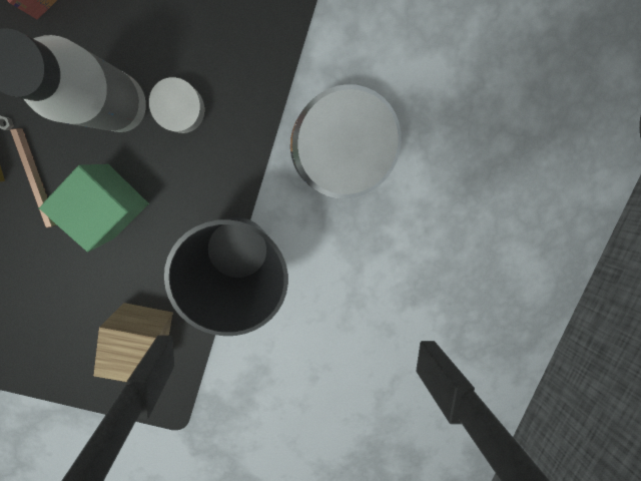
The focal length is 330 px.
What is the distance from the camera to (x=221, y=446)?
34.5 cm

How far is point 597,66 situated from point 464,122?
0.382ft

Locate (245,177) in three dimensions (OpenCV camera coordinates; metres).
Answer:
(-0.067, -0.055, 0.279)

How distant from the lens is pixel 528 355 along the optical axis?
1.222ft

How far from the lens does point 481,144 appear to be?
1.012 ft

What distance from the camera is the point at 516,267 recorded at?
344 millimetres

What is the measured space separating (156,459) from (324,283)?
270 mm

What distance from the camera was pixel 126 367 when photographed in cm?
25.5

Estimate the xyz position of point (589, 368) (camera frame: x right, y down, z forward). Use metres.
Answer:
(0.245, 0.119, 0.341)

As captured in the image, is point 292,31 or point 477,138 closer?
point 292,31

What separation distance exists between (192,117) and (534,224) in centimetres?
32.1

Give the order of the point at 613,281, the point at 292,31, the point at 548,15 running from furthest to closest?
the point at 613,281 > the point at 548,15 > the point at 292,31

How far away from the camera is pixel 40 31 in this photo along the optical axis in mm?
226

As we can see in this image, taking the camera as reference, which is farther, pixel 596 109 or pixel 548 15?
pixel 596 109

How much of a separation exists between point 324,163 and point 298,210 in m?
0.06

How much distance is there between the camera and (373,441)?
372mm

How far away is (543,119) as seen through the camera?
12.27 inches

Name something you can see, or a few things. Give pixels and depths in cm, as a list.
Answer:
- bottle [62, 80]: 15.8 cm
- block [128, 339]: 25.0 cm
- can [346, 141]: 25.4 cm
- cap [176, 105]: 23.8 cm
- cup [226, 277]: 29.1 cm
- nut [1, 124]: 23.4 cm
